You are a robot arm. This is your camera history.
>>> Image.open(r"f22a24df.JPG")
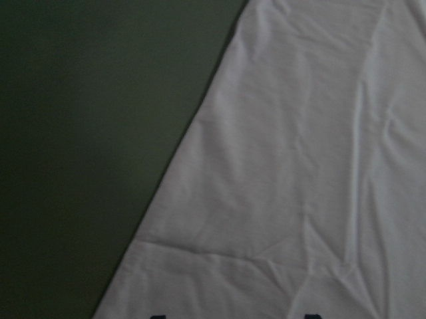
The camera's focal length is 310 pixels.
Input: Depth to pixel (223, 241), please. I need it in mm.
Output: 228
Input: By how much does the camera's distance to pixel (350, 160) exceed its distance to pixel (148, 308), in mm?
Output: 58
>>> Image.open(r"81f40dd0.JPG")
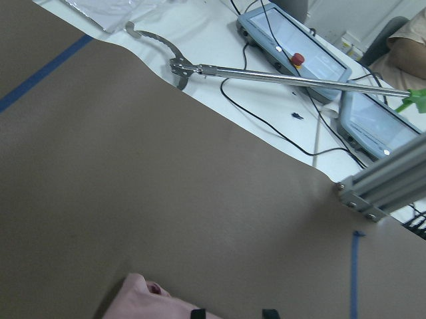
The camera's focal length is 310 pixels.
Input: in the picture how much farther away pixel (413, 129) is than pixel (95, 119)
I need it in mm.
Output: 522
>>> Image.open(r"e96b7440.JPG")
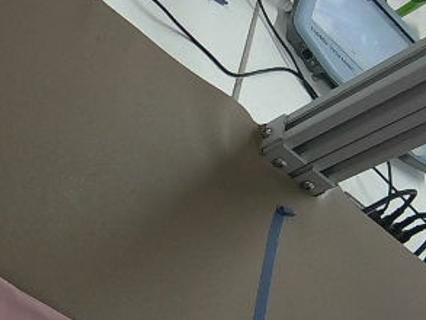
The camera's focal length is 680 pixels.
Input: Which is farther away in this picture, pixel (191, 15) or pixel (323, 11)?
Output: pixel (323, 11)
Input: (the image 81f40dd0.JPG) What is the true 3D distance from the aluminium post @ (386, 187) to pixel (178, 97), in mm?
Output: 268
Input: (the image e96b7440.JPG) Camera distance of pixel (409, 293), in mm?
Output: 600
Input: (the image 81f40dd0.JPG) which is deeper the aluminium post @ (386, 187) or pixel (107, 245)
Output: aluminium post @ (386, 187)
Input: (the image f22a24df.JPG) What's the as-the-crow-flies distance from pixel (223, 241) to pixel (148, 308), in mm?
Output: 68
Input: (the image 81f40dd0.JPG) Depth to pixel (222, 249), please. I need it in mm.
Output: 292
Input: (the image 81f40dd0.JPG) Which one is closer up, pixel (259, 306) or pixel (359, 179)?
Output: pixel (259, 306)
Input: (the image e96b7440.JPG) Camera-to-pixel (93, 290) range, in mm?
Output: 378
